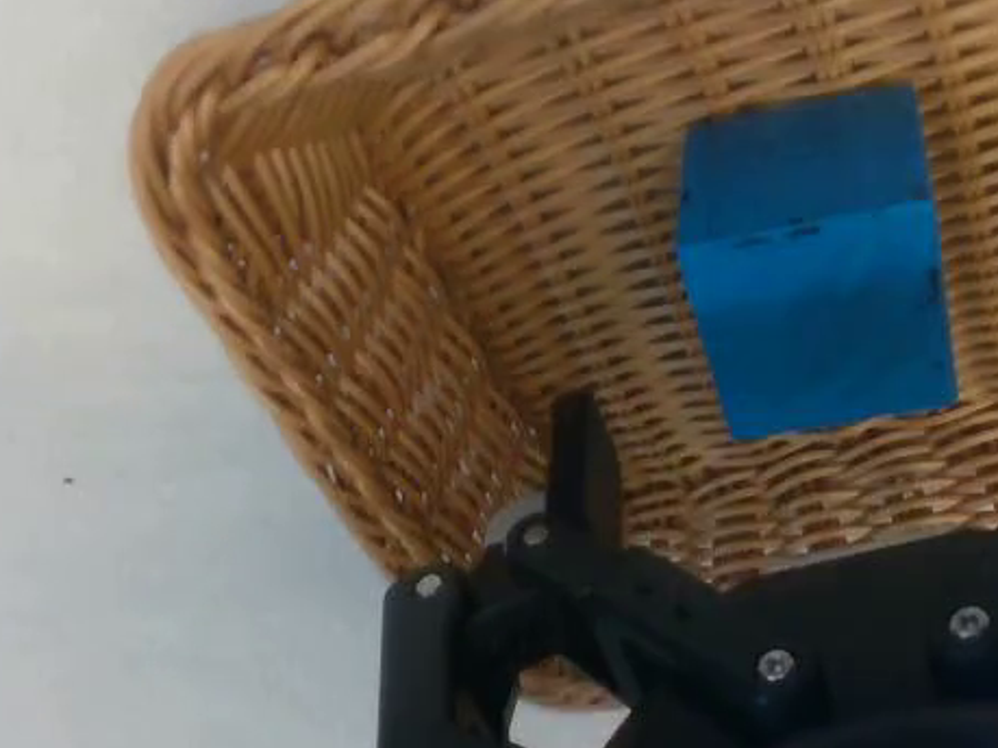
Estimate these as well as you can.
Q: how long is the blue cube @ (809, 262)
a: 269 millimeters b: 69 millimeters c: 137 millimeters d: 528 millimeters
A: b
Q: open gripper how much for the blue cube @ (809, 262)?
a: 48 millimeters b: 80 millimeters c: 134 millimeters d: 222 millimeters
A: a
